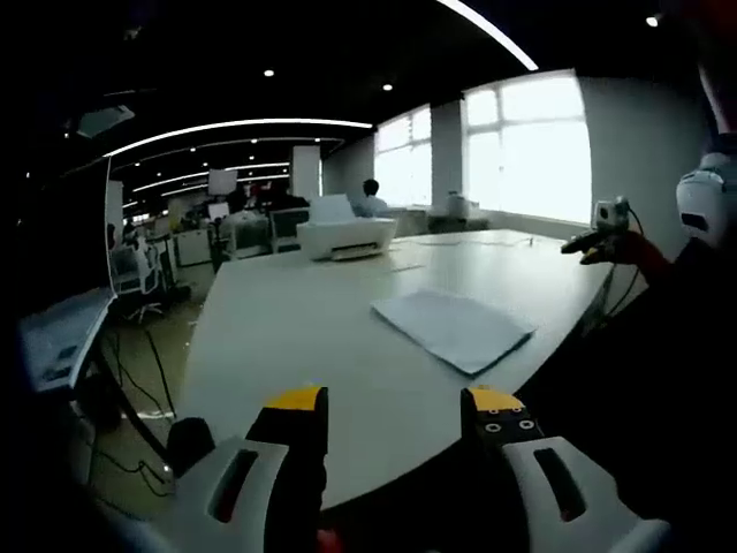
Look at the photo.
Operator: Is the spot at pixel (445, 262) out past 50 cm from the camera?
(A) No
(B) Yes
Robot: B
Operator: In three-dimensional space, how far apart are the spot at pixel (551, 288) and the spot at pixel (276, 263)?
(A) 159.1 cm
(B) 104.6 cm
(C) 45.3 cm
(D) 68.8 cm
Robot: B
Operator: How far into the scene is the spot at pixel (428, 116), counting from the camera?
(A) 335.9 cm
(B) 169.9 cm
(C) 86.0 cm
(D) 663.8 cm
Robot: A
